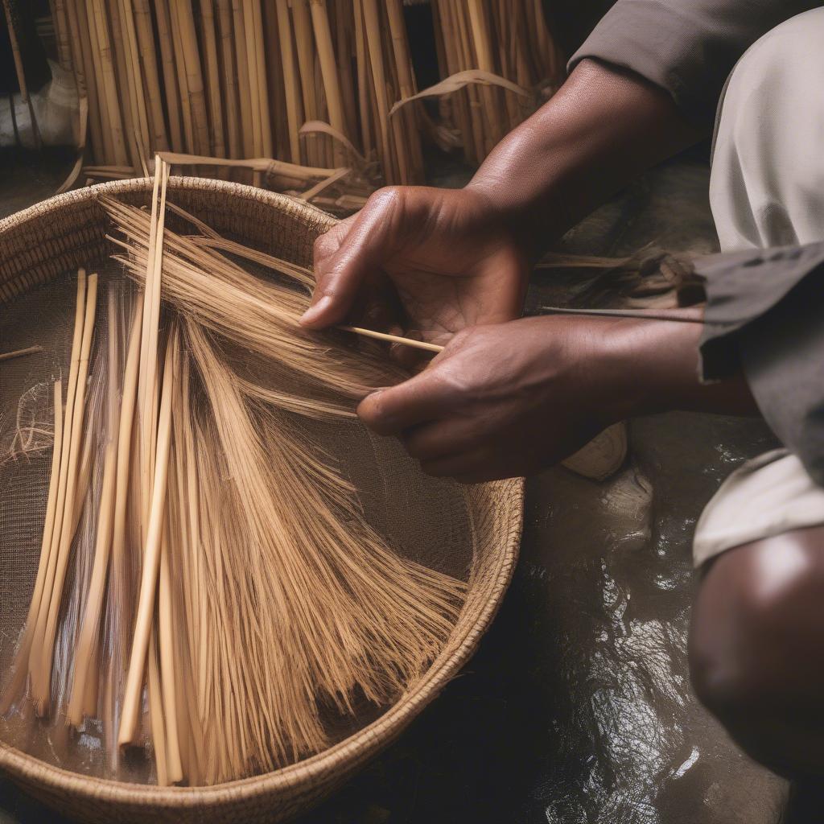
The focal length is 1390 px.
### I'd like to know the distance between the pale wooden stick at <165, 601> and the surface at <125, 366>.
17.7 cm

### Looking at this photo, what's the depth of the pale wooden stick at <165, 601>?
78.9 cm

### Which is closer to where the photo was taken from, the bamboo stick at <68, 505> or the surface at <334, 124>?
the bamboo stick at <68, 505>

